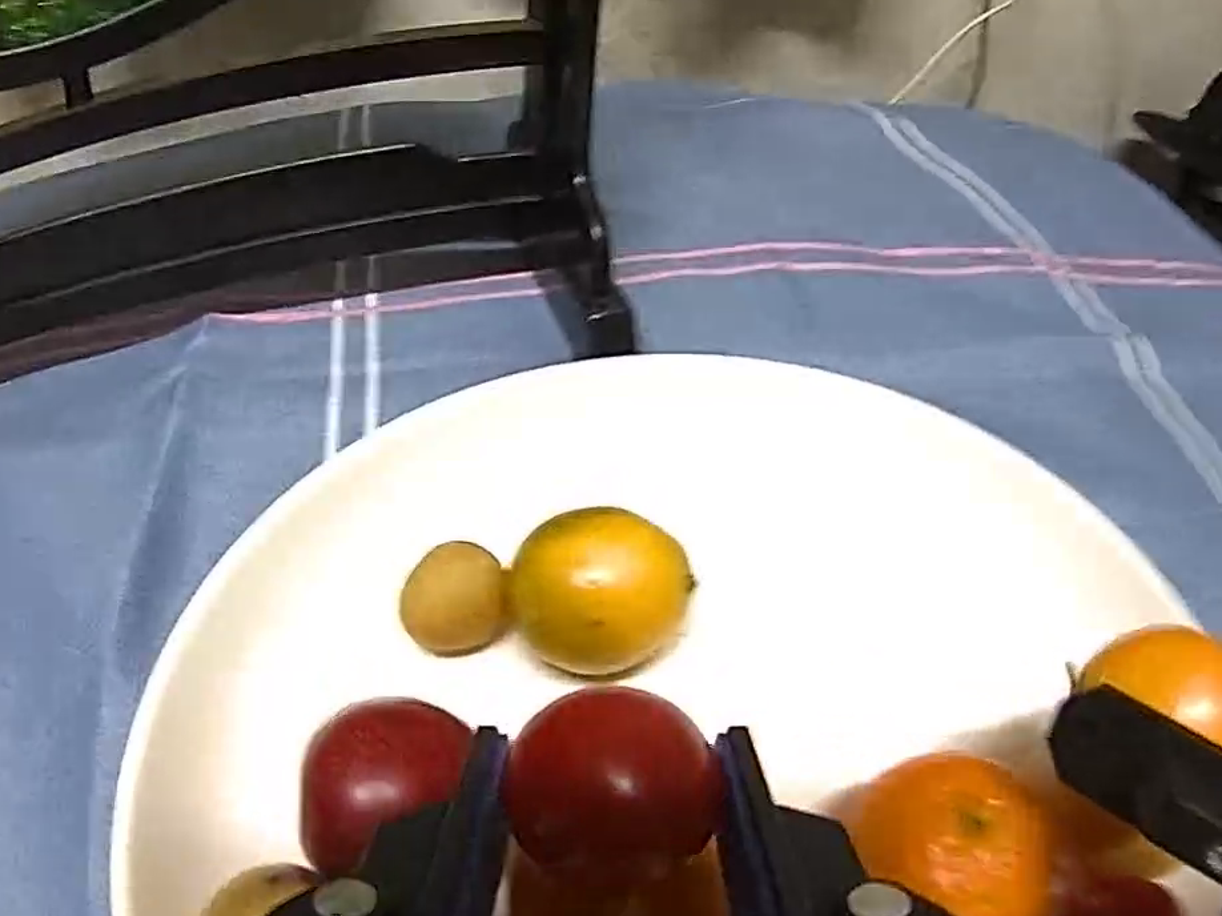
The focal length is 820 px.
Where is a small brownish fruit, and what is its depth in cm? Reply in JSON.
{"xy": [451, 597], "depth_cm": 18.4}
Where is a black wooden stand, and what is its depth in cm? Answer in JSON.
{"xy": [183, 228], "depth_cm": 25.5}
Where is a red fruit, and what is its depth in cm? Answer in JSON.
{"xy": [609, 774], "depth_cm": 11.0}
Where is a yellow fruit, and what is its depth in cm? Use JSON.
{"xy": [602, 583], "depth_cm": 17.3}
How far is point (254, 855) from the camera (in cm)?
15.0
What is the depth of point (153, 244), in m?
0.254
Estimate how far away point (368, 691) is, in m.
0.183
